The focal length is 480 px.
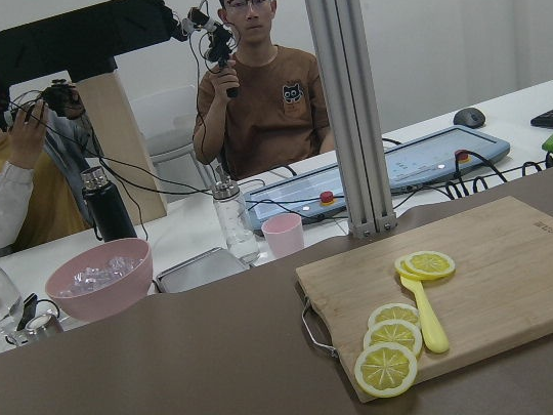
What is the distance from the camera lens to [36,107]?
1.18 meters

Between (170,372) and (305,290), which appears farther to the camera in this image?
(305,290)

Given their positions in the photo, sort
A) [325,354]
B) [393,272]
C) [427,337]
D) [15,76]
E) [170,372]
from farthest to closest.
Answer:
[15,76], [393,272], [170,372], [325,354], [427,337]

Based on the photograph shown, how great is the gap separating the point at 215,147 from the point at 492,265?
3.711ft

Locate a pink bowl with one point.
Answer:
[99,280]

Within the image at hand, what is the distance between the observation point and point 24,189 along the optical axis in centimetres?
123.2

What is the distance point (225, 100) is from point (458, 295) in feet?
3.74

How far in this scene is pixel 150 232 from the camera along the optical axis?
121.3 centimetres

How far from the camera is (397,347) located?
0.46 meters

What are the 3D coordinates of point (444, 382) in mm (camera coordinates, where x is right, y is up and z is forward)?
(157, -163, 446)

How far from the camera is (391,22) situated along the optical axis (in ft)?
8.39

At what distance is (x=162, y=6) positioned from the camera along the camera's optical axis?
1.11m

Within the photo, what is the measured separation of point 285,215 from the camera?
908 millimetres

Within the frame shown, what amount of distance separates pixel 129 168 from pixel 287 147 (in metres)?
0.61

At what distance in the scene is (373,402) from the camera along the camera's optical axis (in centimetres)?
44.6

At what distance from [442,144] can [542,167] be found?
0.25 metres

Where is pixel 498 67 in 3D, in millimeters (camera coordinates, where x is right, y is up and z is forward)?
(1199, 759, 2588)

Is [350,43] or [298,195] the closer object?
[350,43]
